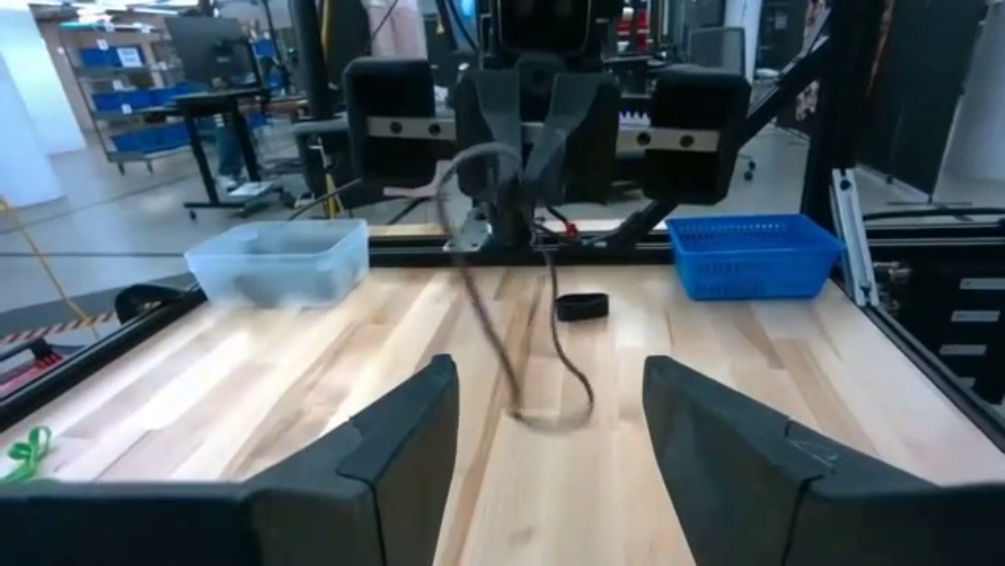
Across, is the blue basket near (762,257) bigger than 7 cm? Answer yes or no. Yes
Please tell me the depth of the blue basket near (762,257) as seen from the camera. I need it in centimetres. It's about 48.5 cm away.
